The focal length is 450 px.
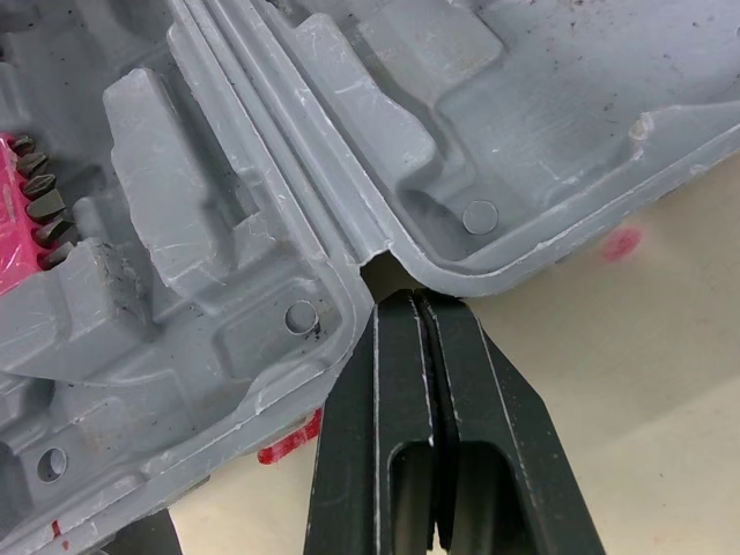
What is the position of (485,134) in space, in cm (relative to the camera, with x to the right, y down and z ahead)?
(2.7, -3.3, 10.5)

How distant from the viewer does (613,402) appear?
3.75 inches

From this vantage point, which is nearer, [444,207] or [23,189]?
[444,207]

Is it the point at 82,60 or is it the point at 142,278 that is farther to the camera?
the point at 82,60

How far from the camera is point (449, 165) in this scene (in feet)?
0.338

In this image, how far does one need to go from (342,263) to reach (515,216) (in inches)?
1.53

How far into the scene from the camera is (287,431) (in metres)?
0.095

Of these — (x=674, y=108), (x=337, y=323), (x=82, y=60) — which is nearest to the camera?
(x=674, y=108)

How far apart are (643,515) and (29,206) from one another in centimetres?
16.4

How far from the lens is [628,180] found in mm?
83

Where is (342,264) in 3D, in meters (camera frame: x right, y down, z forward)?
(-0.005, -0.003, 0.091)

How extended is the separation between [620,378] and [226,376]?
0.292 feet

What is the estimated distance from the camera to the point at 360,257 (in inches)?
3.63

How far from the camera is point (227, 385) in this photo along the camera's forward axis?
10.9cm

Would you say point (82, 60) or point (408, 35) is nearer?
point (408, 35)

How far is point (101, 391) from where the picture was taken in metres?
0.114

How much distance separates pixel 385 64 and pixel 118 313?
0.295 ft

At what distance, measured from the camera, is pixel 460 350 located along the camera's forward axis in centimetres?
7.2

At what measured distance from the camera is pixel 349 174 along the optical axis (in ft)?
0.319

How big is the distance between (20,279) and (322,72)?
0.302ft

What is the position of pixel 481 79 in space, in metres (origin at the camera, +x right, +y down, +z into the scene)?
(0.027, -0.048, 0.108)

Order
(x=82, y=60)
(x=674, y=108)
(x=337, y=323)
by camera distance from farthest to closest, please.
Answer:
(x=82, y=60), (x=337, y=323), (x=674, y=108)
